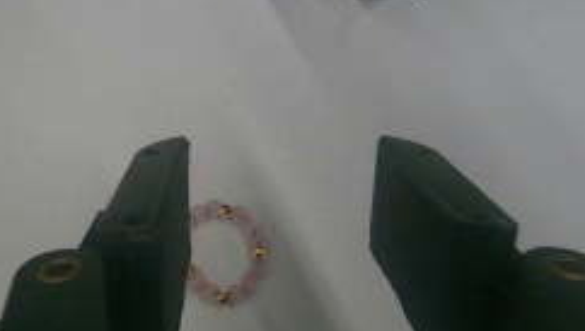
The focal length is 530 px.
Distance of point (325, 78) from the lens in meters? Digits only. 0.163
What's the depth of point (155, 54) in this frame in meters? Digits only. 0.162
What's the distance to point (177, 172) from the camera position in meters? Digits only. 0.090
